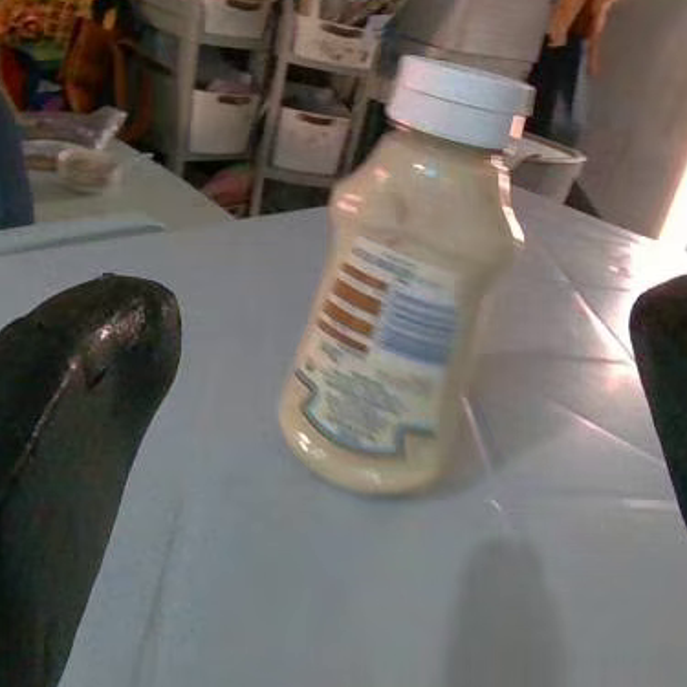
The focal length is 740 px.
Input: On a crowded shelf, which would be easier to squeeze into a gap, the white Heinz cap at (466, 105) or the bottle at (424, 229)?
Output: the white Heinz cap
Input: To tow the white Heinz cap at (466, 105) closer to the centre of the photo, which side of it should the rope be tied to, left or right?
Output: left
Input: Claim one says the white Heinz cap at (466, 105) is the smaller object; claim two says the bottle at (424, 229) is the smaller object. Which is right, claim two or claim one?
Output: claim one
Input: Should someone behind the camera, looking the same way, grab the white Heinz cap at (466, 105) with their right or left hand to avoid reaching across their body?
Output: right
